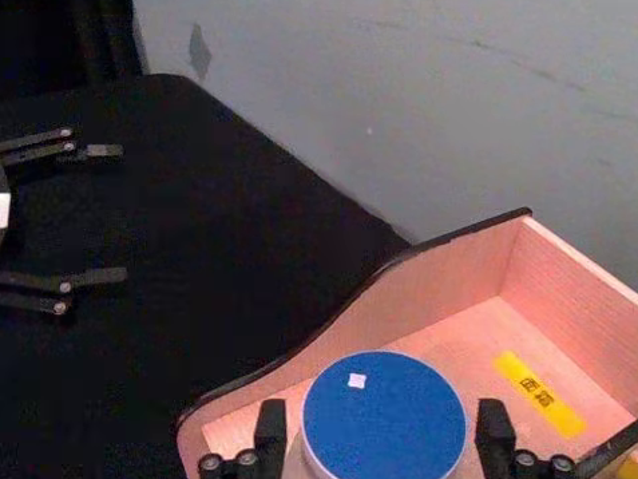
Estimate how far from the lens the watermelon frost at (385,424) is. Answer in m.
0.158
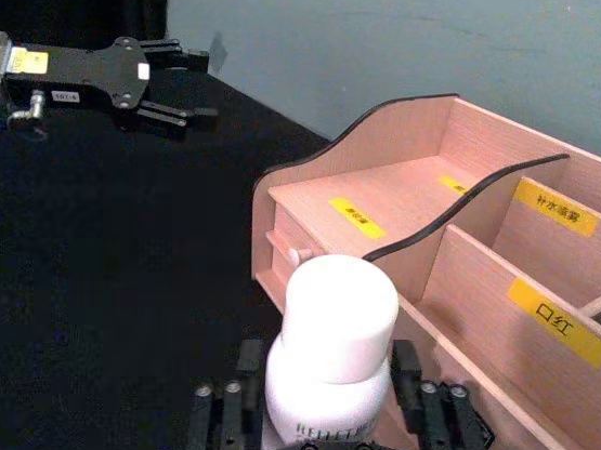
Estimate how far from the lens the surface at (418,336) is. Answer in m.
0.200
